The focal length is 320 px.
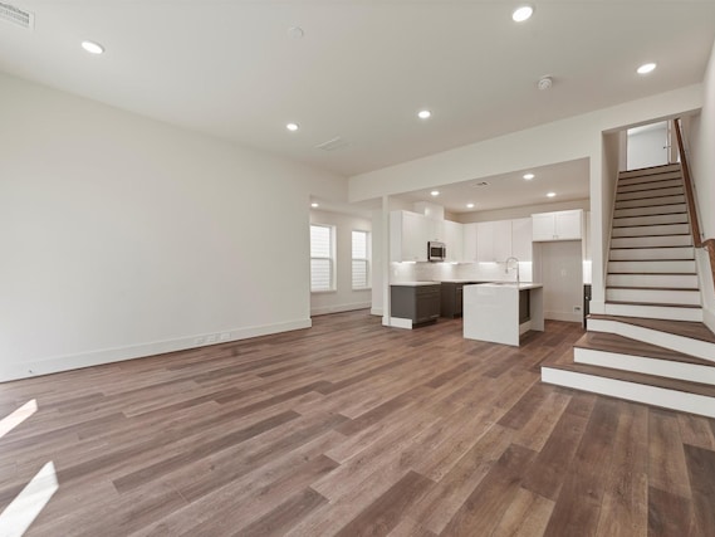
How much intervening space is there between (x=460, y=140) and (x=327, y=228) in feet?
14.8

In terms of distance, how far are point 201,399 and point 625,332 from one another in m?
4.57

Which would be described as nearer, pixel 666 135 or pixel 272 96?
pixel 272 96

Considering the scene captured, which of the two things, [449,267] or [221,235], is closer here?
[221,235]

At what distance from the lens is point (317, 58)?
10.3ft

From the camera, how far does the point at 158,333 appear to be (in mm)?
4628

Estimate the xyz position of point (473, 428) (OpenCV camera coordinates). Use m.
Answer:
(0.88, 1.20, 2.33)

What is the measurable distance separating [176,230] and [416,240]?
14.5ft

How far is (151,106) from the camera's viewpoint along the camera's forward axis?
13.8ft

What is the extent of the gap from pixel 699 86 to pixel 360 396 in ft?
16.7

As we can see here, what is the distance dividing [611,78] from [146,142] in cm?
582

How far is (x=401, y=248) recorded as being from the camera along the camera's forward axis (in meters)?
6.50

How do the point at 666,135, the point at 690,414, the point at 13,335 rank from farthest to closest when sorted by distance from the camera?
the point at 666,135 > the point at 13,335 > the point at 690,414

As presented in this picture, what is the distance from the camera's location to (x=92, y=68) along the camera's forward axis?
3421 mm

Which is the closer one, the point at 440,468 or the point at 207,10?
the point at 440,468

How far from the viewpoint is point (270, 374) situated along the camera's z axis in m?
3.66

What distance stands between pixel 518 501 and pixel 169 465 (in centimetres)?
203

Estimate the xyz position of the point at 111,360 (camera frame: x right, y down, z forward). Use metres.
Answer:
(-3.15, 1.18, 4.22)

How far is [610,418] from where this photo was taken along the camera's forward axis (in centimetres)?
243

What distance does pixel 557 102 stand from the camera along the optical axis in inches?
150

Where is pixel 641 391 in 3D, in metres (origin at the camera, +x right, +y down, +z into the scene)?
(2.51, 1.08, 2.66)

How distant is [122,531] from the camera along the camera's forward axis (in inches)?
59.3

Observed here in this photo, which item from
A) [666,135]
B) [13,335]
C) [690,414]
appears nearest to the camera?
[690,414]
